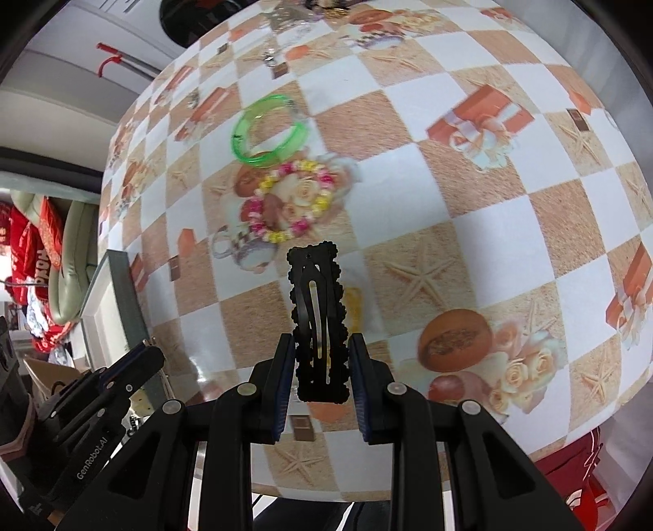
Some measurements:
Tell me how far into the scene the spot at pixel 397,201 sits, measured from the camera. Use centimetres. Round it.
That's 16 cm.
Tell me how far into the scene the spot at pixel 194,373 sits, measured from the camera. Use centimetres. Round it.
That's 23 cm.
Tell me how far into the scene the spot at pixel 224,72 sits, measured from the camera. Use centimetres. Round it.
That's 24 cm.
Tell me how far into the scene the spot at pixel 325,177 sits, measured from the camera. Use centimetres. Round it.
That's 18 cm.
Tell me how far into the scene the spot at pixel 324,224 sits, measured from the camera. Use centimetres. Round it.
That's 18 cm.
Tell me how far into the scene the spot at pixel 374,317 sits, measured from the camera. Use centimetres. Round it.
That's 17 cm.
